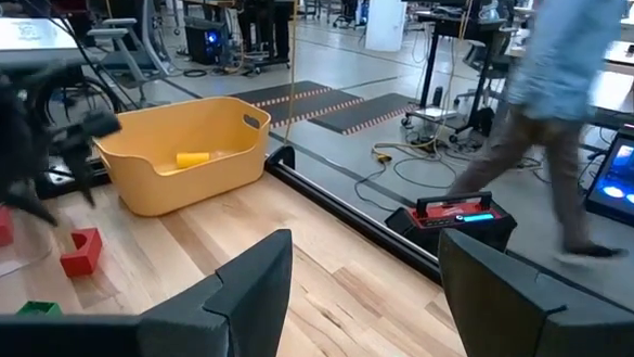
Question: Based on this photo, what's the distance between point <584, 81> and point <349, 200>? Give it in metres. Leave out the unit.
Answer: 1.370

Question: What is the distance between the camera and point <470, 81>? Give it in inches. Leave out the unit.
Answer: 148.7

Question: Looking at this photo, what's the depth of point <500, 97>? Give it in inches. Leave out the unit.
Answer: 115.0

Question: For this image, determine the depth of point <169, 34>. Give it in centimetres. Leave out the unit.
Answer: 557.5

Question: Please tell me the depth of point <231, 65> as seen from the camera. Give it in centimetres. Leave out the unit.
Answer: 514.6

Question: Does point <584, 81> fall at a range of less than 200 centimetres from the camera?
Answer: yes

